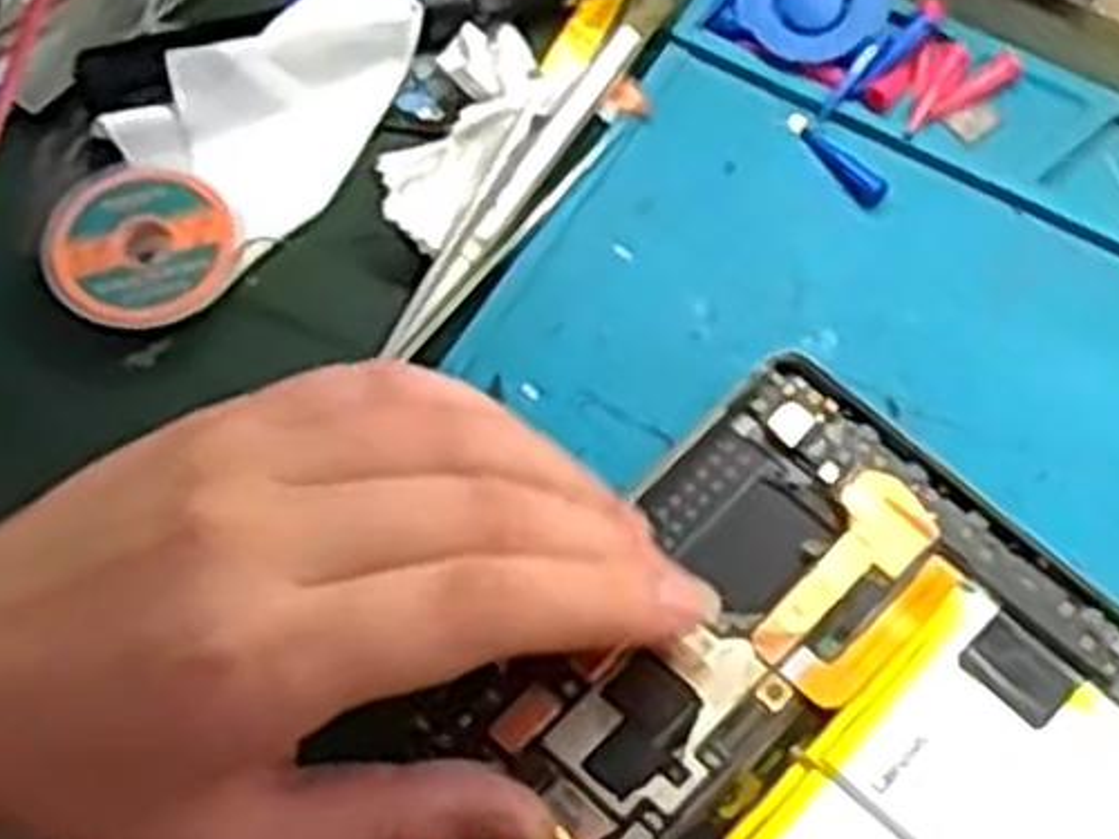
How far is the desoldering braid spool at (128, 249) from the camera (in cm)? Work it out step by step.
Edge pixels: (38, 249), (242, 249)
Actual span ≈ 4.9 cm
Span in the image = 242 - 38 = 204 px
Focal length ≈ 1710 px
Depth = focal length * actual span / span in the image = 1710 * 4.9 / 204 = 41.1 cm
